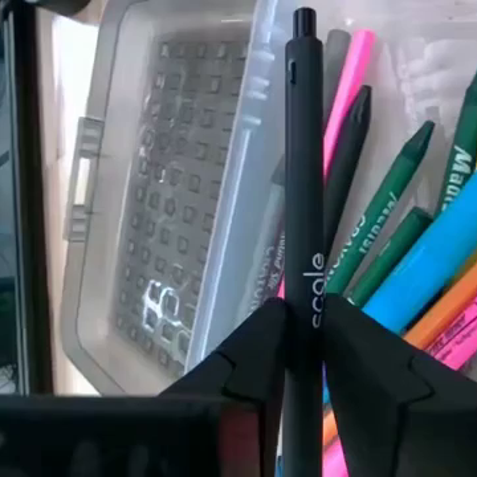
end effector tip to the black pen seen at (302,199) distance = 3.1cm.
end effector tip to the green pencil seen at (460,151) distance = 6.9cm.
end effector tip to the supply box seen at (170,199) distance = 15.4cm.
